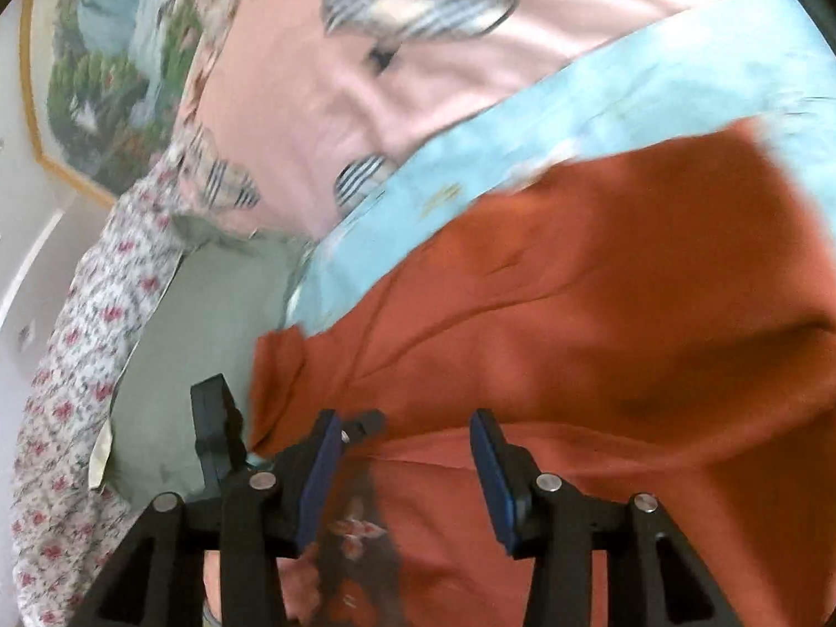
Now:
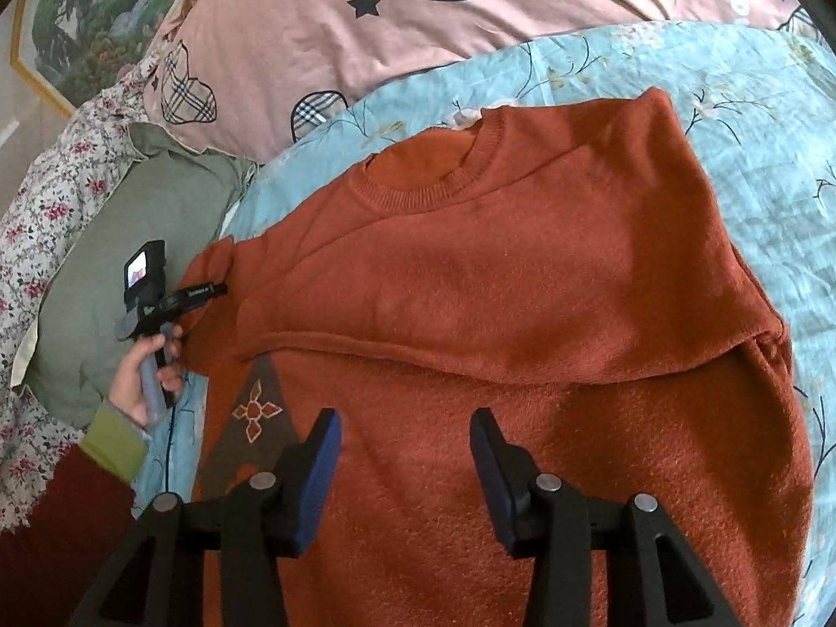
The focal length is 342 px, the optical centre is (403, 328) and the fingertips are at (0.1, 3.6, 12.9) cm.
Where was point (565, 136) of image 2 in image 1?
[643, 179]
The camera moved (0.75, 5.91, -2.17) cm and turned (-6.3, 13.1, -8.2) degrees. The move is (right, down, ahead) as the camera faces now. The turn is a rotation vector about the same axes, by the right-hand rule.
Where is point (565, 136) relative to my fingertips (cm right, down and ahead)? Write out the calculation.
Same point in image 1: (643, 179)
Lens distortion: too large to triangulate
Depth ≈ 22.0 cm
Right of the camera ≈ 13.0 cm
Down from the camera ≈ -15.5 cm
From the fingertips = (right, down, depth) - fingertips = (13.0, -15.5, 22.0) - (0.1, 3.6, 12.9) = (12.9, -19.1, 9.1) cm
If I closed now, would that point be between the fingertips? no
